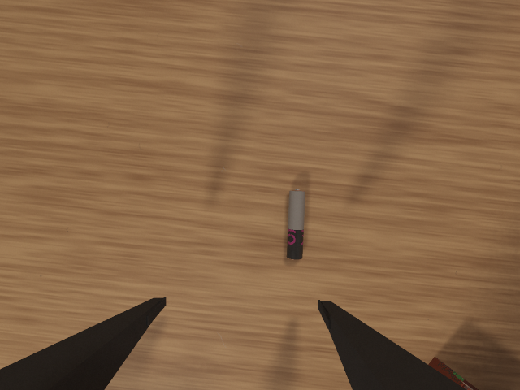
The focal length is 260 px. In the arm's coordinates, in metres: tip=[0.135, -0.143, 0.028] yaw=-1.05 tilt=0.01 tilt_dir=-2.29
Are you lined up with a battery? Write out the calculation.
Battery: at (296, 224)
Going straight down, the gripper lands at: (246, 276)
Error right in the image ≈ 0.032 m
Error up in the image ≈ 0.037 m
Image right, in the arm's axes = (cos(yaw), sin(yaw)) = (cos(-1.05), sin(-1.05)) = (0.498, -0.867)
Image up, in the arm's axes = (-sin(yaw), cos(yaw)) = (0.867, 0.498)
Move = error right × image right + error up × image up = 0.032 × (0.498, -0.867) + 0.037 × (0.867, 0.498) = (0.048, -0.009) m
Goal = tip + move = (0.135, -0.143) + (0.048, -0.009) = (0.183, -0.152) m
Length of the move = √(0.048² + (-0.009)²) = 0.049 m
Lined up (within 0.02 m)? 0.049 ≥ 0.02, so no
